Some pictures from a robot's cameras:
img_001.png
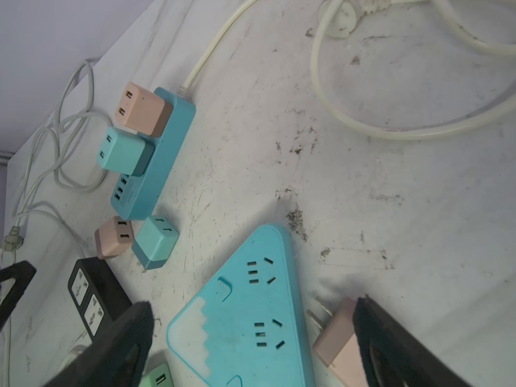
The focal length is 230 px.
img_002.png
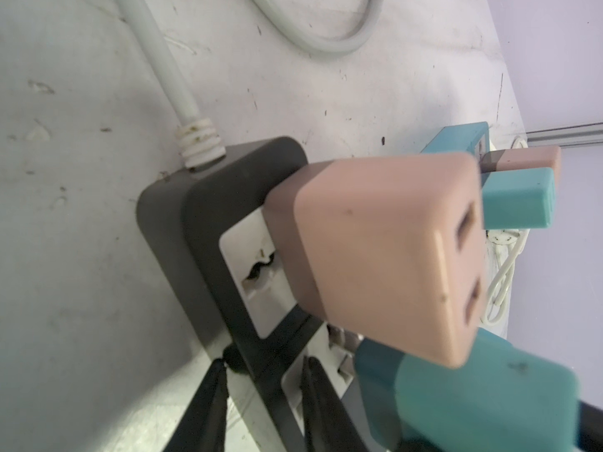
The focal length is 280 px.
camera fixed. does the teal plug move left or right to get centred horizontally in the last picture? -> left
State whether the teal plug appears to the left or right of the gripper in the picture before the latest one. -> left
